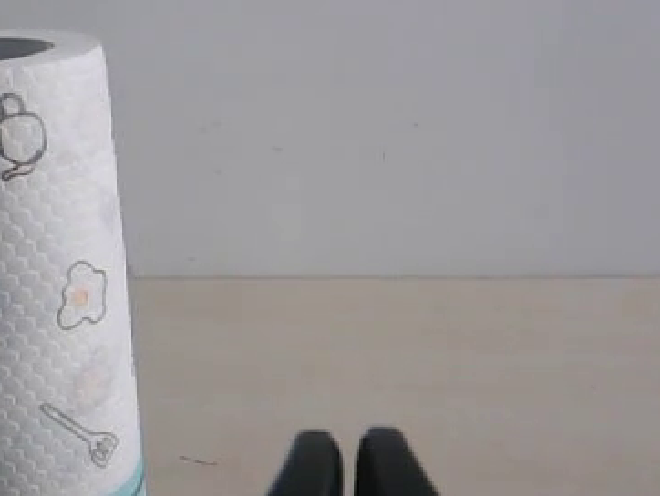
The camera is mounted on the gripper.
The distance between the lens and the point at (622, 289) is 692 mm.
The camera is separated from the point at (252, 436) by 526 mm.
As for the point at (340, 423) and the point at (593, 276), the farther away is the point at (593, 276).
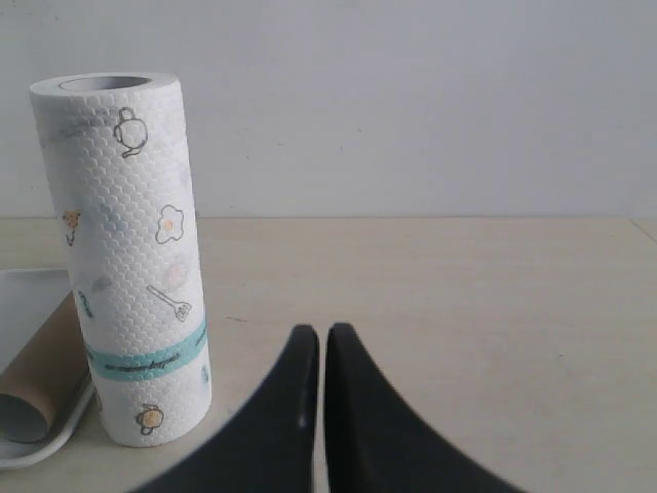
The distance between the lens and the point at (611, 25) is 590 mm.
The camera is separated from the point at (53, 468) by 351 mm.
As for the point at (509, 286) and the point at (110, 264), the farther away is the point at (509, 286).
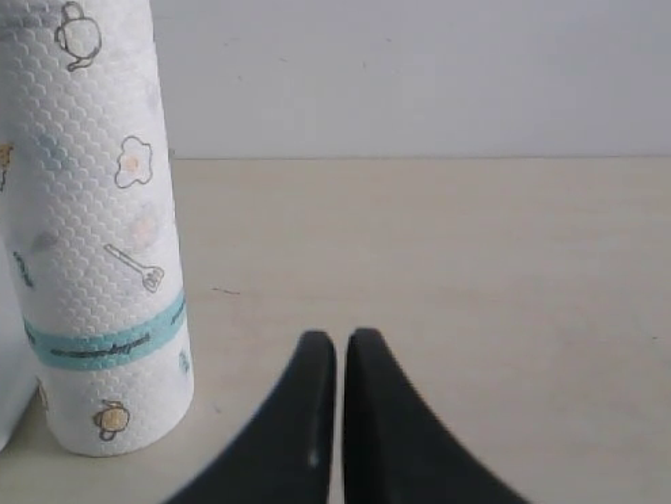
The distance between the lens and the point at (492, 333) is 455 mm.
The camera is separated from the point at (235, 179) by 677 mm.
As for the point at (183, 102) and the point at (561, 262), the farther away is the point at (183, 102).
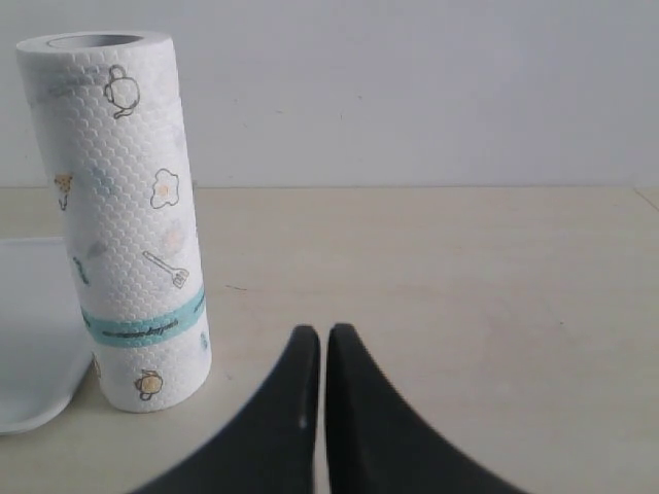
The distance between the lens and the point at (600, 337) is 428 mm.
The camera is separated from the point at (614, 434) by 341 mm.
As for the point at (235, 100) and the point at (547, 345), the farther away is the point at (235, 100).
